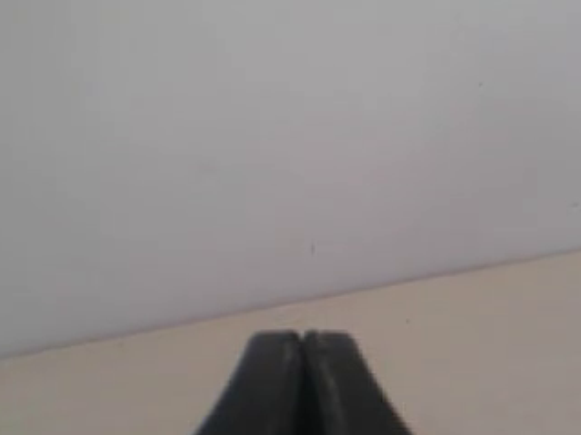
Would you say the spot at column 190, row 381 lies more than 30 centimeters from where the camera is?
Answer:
Yes
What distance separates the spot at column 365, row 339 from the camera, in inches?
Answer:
I'd say 27.5 inches.
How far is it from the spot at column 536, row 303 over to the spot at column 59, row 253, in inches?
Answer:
Estimated: 15.1 inches.
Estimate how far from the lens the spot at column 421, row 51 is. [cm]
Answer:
The depth is 73.0 centimeters.
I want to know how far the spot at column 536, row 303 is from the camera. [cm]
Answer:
Looks like 73.8 centimeters.
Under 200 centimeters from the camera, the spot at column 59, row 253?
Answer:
Yes
